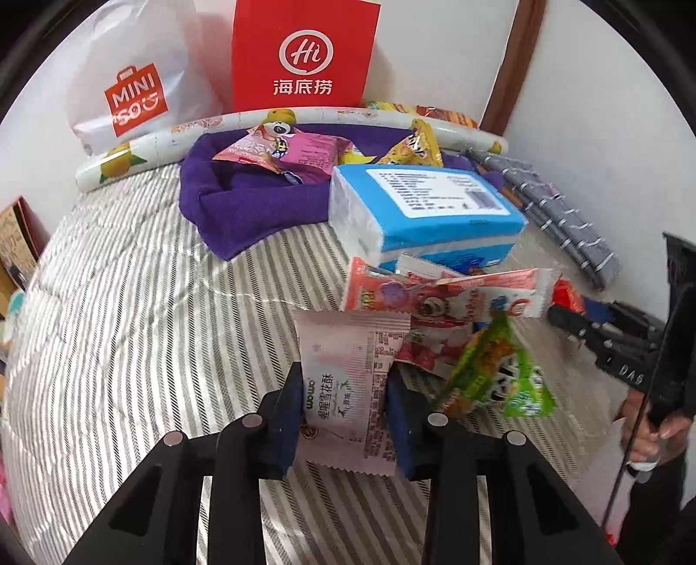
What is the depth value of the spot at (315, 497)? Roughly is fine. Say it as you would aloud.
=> ten centimetres
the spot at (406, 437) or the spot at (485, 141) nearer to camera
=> the spot at (406, 437)
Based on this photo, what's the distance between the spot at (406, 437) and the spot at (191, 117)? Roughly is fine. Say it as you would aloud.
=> forty-five centimetres
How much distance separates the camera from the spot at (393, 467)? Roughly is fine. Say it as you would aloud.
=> eleven centimetres
